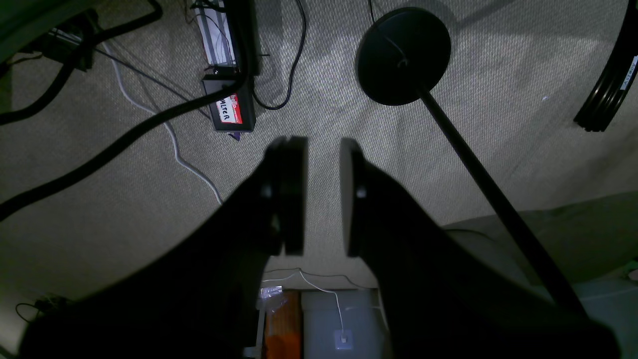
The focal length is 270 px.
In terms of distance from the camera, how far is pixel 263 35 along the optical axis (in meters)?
0.59

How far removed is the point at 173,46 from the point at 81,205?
0.65m

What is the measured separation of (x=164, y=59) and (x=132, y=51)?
66 mm

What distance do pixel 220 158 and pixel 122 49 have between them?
33.4 cm

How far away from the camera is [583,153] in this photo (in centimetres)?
83.2

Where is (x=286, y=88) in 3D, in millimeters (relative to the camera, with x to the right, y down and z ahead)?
(-82, -226, 673)

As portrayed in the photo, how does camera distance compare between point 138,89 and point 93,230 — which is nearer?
point 138,89

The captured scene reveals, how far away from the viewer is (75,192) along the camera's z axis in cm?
84.6

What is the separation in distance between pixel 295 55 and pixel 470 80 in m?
0.43

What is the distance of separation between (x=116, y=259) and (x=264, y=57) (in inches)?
39.57

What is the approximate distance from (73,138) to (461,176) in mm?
1139

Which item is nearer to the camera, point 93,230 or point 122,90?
point 122,90

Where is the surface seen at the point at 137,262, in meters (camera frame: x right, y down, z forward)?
(-0.735, 0.332, 1.092)

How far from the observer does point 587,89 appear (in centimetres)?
70.0

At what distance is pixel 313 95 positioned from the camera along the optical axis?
0.69 m

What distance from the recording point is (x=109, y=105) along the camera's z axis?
0.68 metres

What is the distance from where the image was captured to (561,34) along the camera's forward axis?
0.61m

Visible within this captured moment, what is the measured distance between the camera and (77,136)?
72.3 cm

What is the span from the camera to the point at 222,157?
31.26 inches

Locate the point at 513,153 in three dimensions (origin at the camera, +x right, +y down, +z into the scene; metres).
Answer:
(0.584, -0.079, 0.821)

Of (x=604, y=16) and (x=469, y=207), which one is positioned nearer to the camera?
(x=604, y=16)
